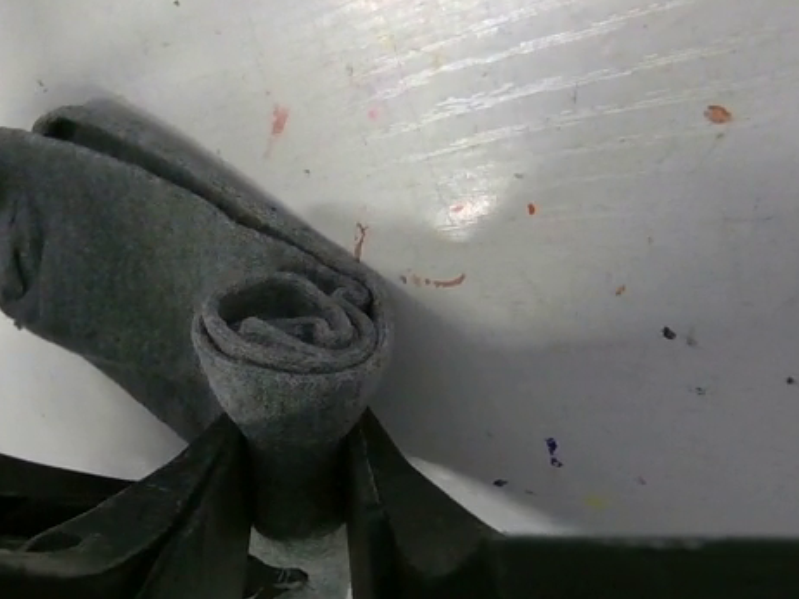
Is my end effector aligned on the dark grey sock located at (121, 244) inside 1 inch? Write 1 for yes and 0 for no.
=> 0
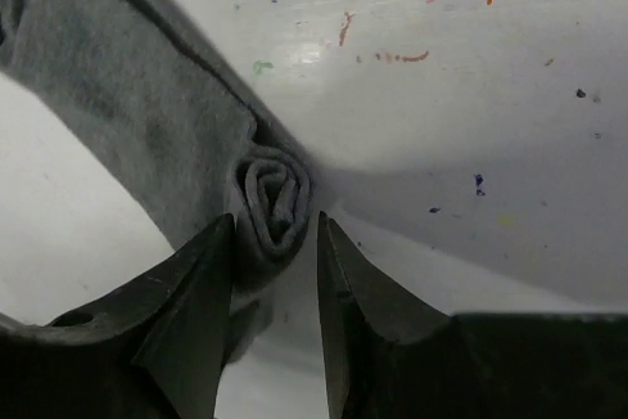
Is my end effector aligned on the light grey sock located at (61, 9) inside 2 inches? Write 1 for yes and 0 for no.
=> 0
